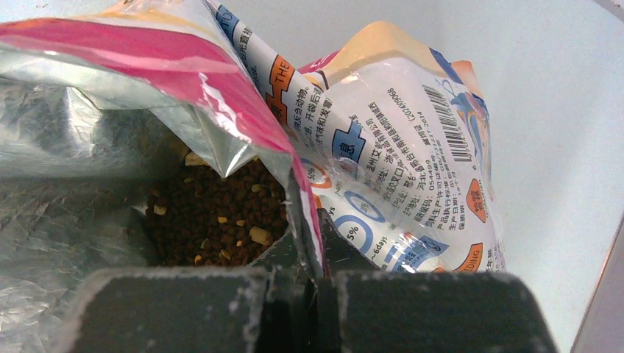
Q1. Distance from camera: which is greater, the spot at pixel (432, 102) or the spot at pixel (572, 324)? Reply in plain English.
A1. Of the two, the spot at pixel (432, 102) and the spot at pixel (572, 324), the farther is the spot at pixel (572, 324).

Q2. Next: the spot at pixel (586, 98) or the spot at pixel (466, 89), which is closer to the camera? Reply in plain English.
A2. Comparing the spot at pixel (586, 98) with the spot at pixel (466, 89), the nearer to the camera is the spot at pixel (466, 89).

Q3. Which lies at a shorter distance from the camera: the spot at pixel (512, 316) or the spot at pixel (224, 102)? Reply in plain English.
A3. From the camera's viewpoint, the closer of the spot at pixel (512, 316) and the spot at pixel (224, 102) is the spot at pixel (512, 316).

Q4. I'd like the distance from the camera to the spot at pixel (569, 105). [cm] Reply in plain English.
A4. The camera sees the spot at pixel (569, 105) at a depth of 35.5 cm.

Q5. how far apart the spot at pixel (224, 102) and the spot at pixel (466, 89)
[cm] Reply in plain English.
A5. The vector from the spot at pixel (224, 102) to the spot at pixel (466, 89) has a length of 15.2 cm.

